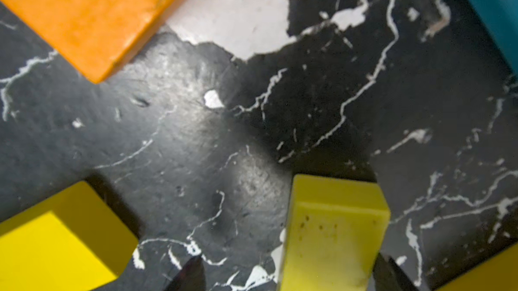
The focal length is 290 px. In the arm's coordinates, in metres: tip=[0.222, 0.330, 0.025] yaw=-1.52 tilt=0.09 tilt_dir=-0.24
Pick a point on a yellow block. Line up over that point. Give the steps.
Yellow block: at (340, 213)
Going straight down, the gripper lands at: (294, 271)
Offset right in the image ≈ 0.013 m
Offset up in the image ≈ 0.024 m
Image right, in the arm's axes = (cos(yaw), sin(yaw)) = (cos(-1.52), sin(-1.52)) = (0.051, -0.999)
Image up, in the arm's axes = (-sin(yaw), cos(yaw)) = (0.999, 0.051)
Move = offset right × image right + offset up × image up = 0.013 × (0.051, -0.999) + 0.024 × (0.999, 0.051) = (0.025, -0.012) m
New position = tip + move = (0.222, 0.330) + (0.025, -0.012) = (0.247, 0.318) m
Length of the move = √(0.025² + (-0.012)²) = 0.028 m
Lined up to begin with (within 0.02 m)? 0.028 ≥ 0.02, so no
